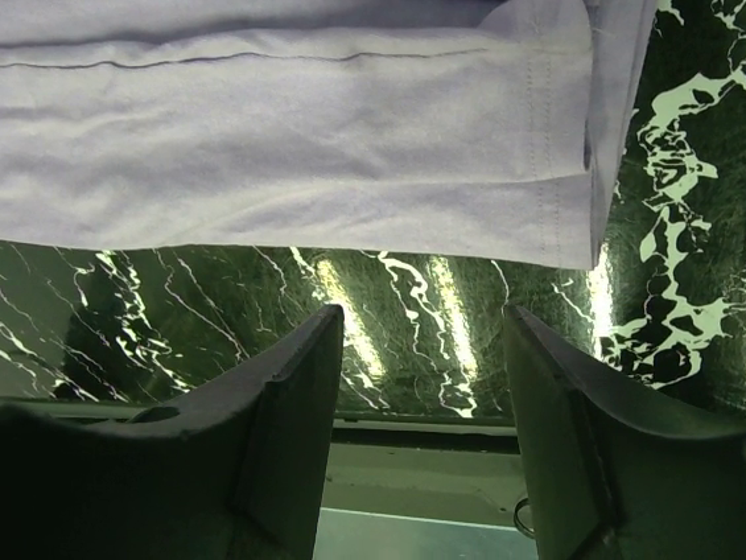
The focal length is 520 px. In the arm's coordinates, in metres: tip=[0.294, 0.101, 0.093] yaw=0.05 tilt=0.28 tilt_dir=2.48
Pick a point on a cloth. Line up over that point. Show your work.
Cloth: at (376, 87)
Spot straight below the gripper: (462, 182)
Offset right in the picture ≈ -0.033 m
Offset up in the picture ≈ 0.035 m
Picture right, in the arm's axes = (cos(yaw), sin(yaw)) = (cos(0.05), sin(0.05)) = (0.999, 0.050)
Picture up, in the arm's axes = (-sin(yaw), cos(yaw)) = (-0.050, 0.999)
Move = offset right · picture right + offset up · picture up = -0.033 · (0.999, 0.050) + 0.035 · (-0.050, 0.999) = (-0.035, 0.033) m
New position = tip + move = (0.294, 0.101) + (-0.035, 0.033) = (0.259, 0.134) m
Length of the move = √((-0.035)² + 0.033²) = 0.048 m
Already lined up (within 0.02 m)? 0.048 ≥ 0.02, so no
